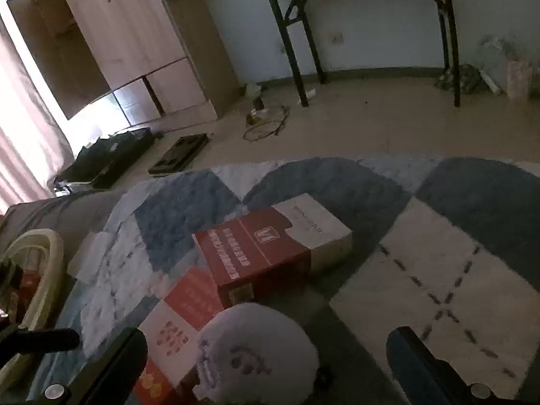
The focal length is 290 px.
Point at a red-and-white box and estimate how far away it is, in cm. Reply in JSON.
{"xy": [258, 253], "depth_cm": 20.3}
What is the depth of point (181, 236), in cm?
30.0
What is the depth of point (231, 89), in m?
1.90
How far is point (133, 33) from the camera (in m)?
1.37
